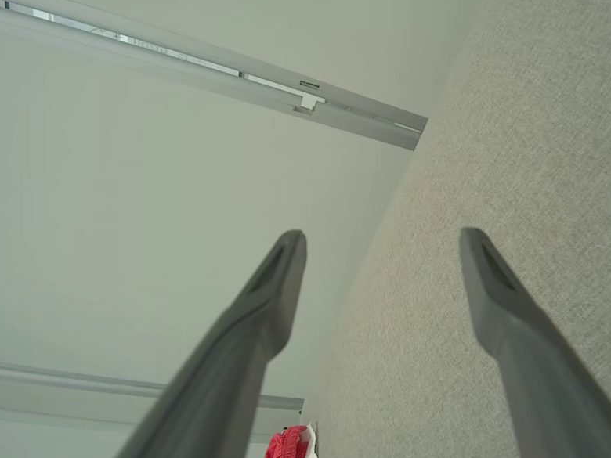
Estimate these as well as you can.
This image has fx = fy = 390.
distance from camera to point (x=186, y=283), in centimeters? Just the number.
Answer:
92.4
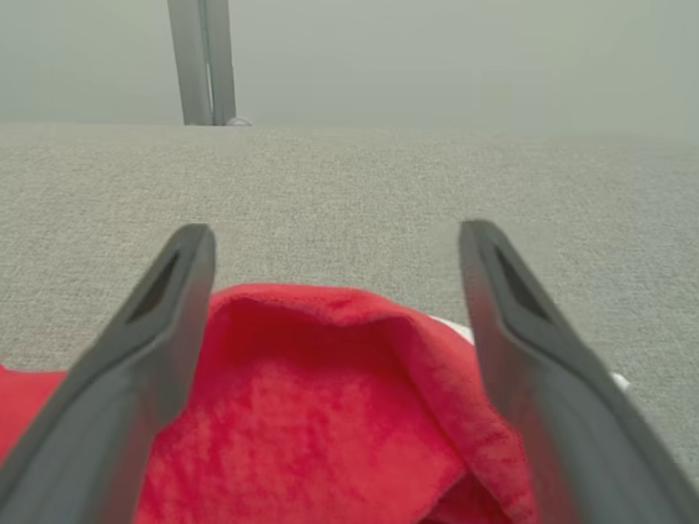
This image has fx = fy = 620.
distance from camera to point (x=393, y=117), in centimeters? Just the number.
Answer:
75.5
